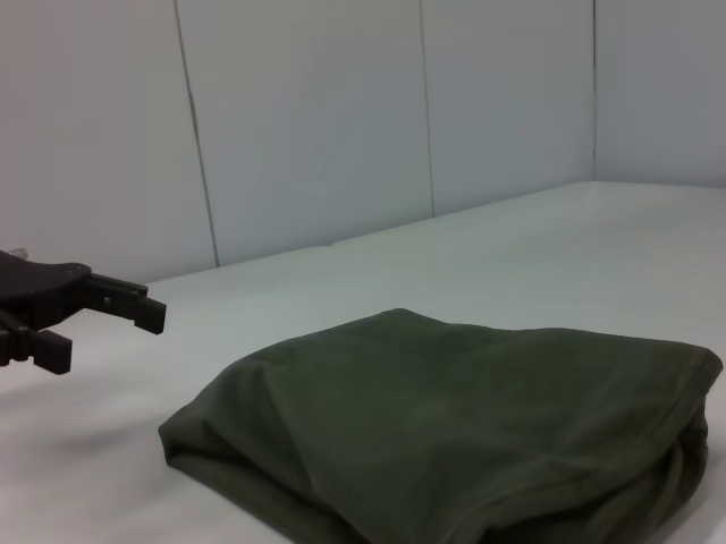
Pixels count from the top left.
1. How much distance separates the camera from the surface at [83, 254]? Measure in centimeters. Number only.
85.7
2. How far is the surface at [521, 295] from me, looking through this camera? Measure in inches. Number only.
26.6
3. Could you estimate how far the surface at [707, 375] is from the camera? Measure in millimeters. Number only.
390
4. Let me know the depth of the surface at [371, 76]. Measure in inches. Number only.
41.0
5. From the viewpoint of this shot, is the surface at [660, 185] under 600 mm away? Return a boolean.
false
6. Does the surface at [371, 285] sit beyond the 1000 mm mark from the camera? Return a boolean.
false
